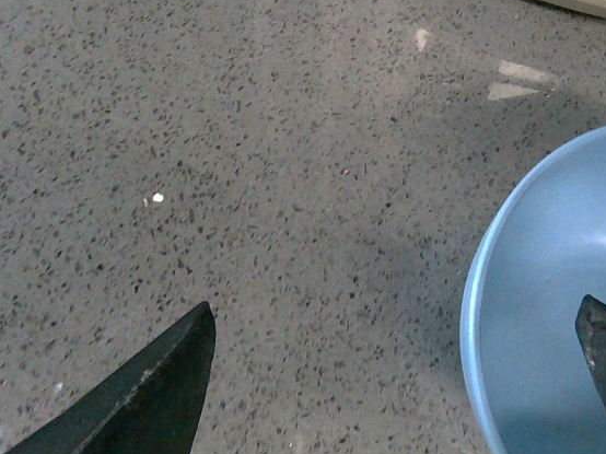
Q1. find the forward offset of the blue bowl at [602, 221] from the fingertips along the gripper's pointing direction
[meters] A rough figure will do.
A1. Estimated 0.07 m.

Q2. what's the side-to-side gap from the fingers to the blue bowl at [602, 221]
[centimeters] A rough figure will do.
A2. Something like 9 cm right.

